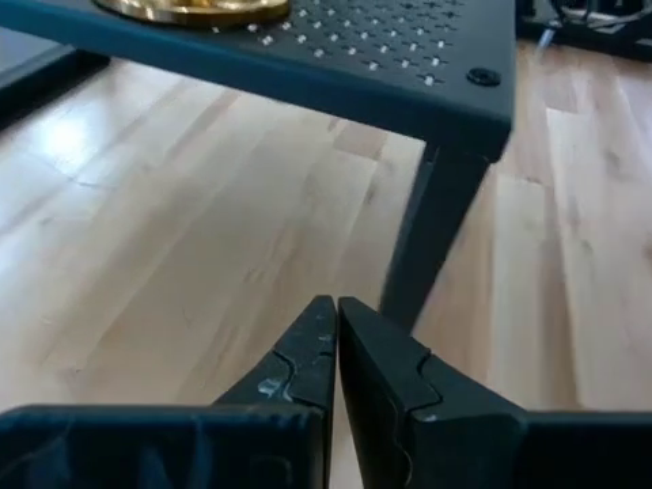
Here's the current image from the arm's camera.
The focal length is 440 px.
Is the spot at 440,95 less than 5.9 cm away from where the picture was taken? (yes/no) No
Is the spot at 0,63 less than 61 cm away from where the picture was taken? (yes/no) Yes
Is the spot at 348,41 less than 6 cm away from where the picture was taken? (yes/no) No
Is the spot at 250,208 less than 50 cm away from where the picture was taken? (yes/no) Yes
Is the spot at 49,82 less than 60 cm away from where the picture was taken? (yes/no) Yes
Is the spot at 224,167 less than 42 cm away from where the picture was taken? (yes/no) Yes
